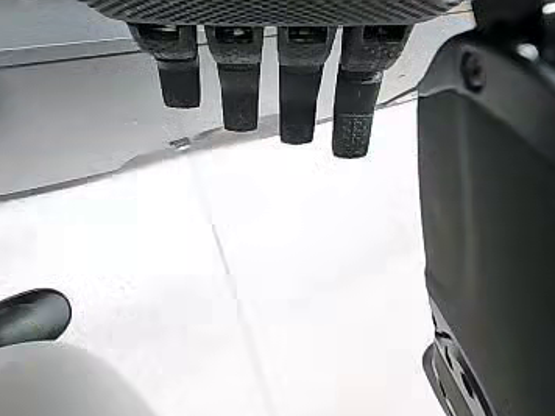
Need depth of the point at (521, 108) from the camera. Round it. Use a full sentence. The camera is separated from the point at (521, 108) by 6 cm.
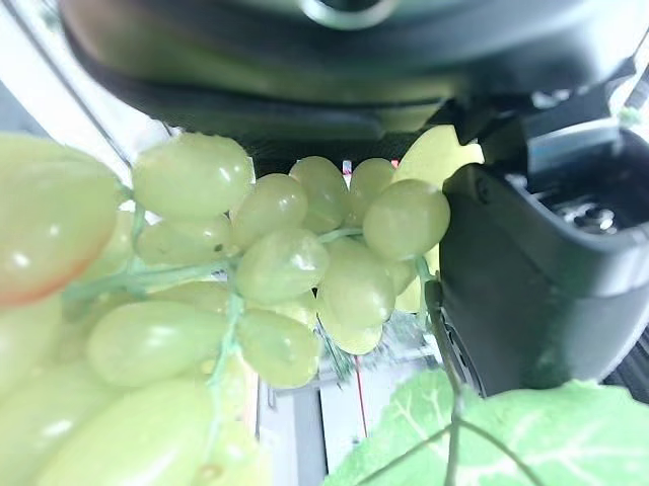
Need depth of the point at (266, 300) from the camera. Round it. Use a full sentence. The camera is separated from the point at (266, 300) by 8 cm.
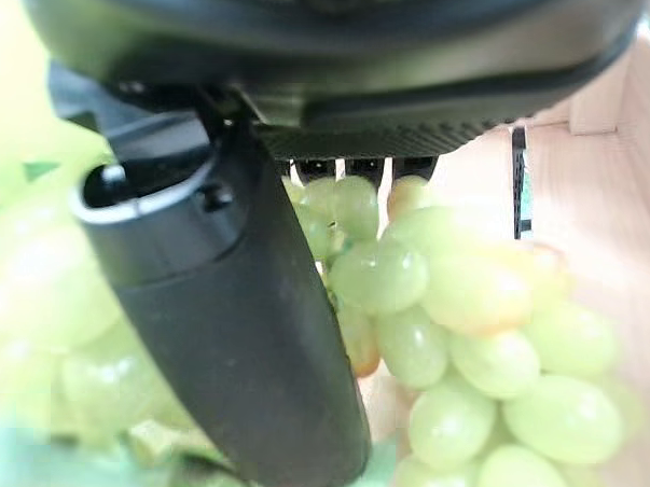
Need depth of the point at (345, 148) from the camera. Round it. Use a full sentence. The camera is separated from the point at (345, 148) by 8 cm.
